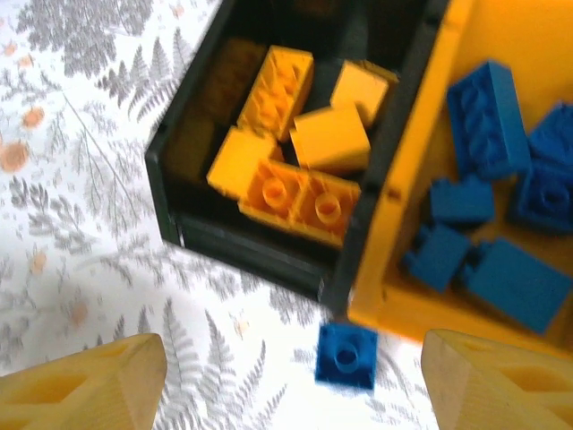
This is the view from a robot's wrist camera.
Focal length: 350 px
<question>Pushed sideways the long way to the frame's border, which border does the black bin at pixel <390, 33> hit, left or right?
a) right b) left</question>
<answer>b</answer>
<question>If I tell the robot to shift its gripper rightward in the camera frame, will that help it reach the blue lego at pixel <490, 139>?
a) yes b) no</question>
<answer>a</answer>
